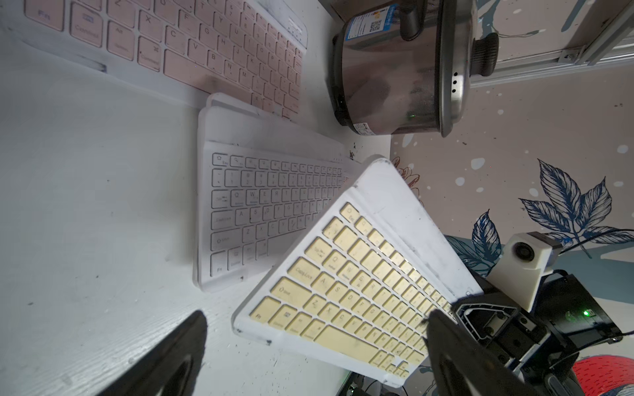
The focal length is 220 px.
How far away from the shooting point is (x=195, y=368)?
87 mm

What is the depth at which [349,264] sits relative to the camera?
151 mm

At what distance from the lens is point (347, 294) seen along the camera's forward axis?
16.1 cm

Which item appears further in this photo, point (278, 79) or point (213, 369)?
point (278, 79)

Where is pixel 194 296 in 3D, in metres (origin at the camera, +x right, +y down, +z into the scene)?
(-0.113, 0.090, 0.209)

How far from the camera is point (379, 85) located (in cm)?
32.3

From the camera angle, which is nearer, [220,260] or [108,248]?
[108,248]

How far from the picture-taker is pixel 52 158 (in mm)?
132

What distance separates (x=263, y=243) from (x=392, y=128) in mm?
268

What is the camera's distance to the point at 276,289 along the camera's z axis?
13.5 centimetres

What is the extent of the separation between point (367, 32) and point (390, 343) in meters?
0.361

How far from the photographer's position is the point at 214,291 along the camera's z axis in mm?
194

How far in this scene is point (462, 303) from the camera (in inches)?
9.05

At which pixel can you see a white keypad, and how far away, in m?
[271, 212], 0.251 m

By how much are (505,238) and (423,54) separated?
1.801 feet

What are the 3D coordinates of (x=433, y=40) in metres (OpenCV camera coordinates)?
(0.146, -0.176, 0.272)

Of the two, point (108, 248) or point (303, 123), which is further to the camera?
point (303, 123)

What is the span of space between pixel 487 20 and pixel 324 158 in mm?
450
